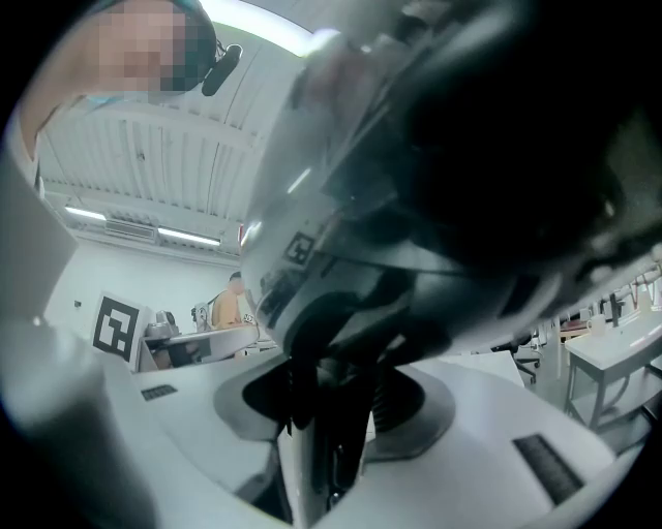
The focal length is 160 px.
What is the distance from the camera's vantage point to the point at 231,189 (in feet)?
6.176

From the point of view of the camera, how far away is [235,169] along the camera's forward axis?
5.254 ft

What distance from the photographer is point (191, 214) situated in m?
2.069

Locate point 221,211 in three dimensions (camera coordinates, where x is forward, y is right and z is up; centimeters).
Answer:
(225.5, -189.2, 93.7)

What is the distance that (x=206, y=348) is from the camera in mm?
129

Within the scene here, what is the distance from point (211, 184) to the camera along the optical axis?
1.704 meters

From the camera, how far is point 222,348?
0.140 m

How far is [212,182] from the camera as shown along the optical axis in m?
1.679

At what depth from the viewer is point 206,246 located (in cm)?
309.3

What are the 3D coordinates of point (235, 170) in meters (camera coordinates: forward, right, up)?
(1.613, -1.239, 1.210)

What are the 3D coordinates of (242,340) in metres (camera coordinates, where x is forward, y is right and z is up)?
(0.160, -0.107, -0.088)

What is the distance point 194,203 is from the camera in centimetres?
192.6
